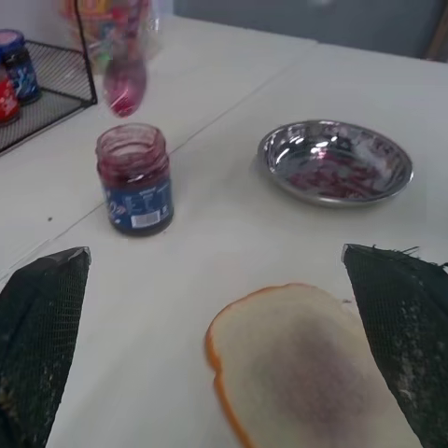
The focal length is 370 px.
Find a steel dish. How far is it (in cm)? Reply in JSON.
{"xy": [336, 161], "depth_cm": 37.5}
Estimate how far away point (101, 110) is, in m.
0.51
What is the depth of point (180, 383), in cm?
23.0
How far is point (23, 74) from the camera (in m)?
0.51
